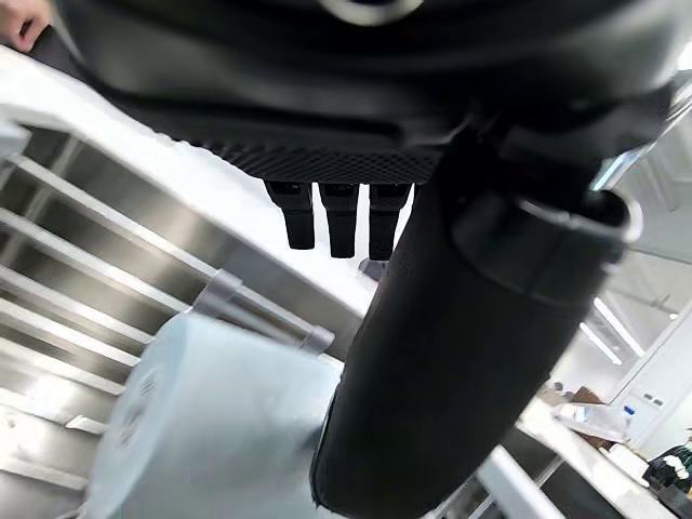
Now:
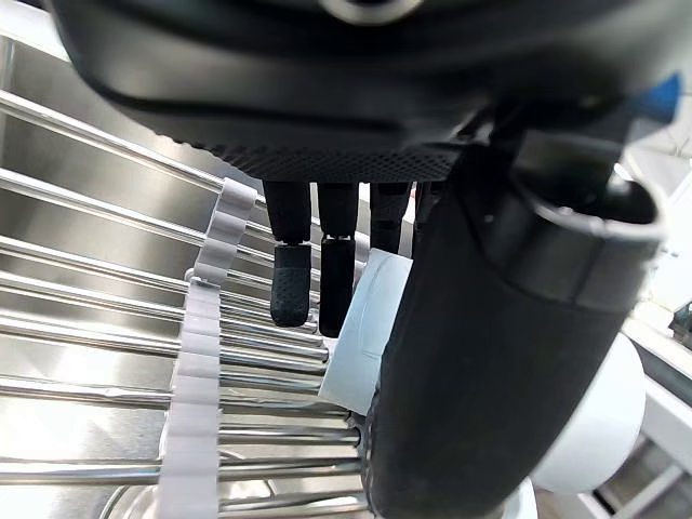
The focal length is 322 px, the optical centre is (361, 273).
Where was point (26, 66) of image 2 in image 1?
[87, 163]
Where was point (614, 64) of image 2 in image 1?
on the gripper
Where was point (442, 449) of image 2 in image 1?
on the gripper
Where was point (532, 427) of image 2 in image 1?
on the gripper
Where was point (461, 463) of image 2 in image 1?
on the gripper
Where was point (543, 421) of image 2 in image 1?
on the gripper
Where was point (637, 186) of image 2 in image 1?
on the gripper
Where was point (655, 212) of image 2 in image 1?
on the gripper
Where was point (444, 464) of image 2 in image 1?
on the gripper
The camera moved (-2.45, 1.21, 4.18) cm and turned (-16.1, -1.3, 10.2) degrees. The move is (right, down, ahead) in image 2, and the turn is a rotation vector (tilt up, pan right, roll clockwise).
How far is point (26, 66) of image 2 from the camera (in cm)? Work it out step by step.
Same point in image 1: (87, 163)
Lens distortion: too large to triangulate
Estimated depth ≈ 20.2 cm
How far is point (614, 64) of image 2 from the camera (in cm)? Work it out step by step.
Same point in image 1: it moves with the camera, so can't triangulate
Estimated depth ≈ 4.0 cm
